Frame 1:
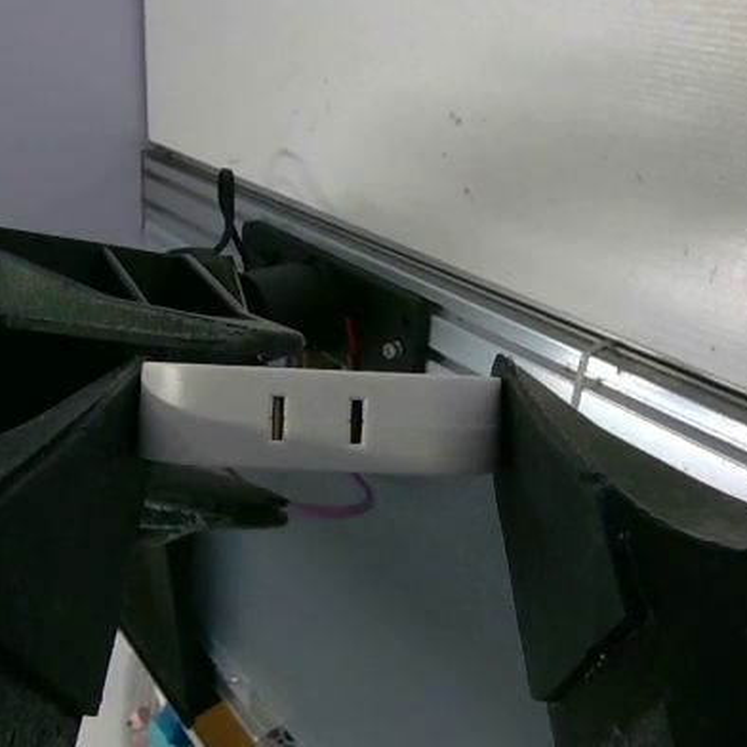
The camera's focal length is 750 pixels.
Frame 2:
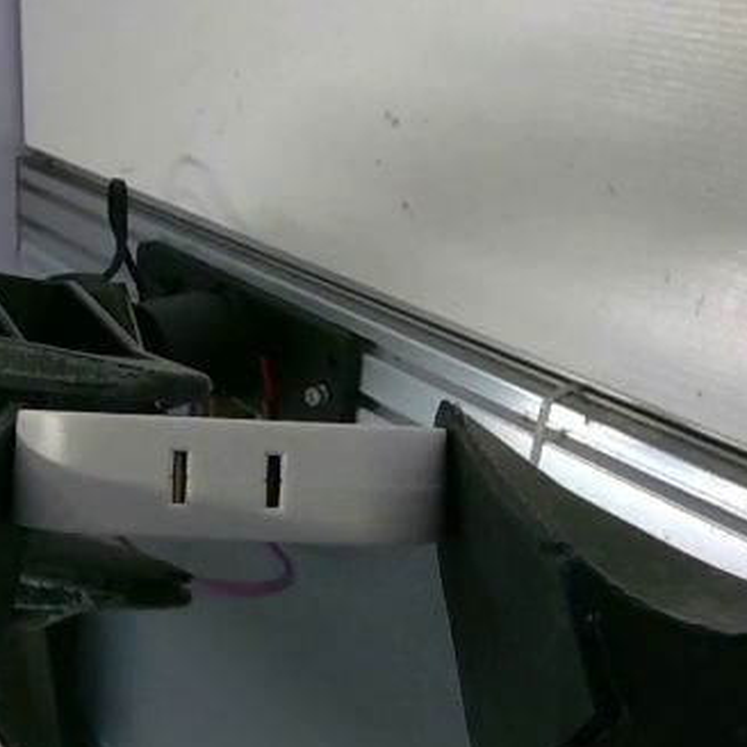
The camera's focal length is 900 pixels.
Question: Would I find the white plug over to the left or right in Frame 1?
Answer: Left

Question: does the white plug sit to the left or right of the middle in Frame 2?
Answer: Left

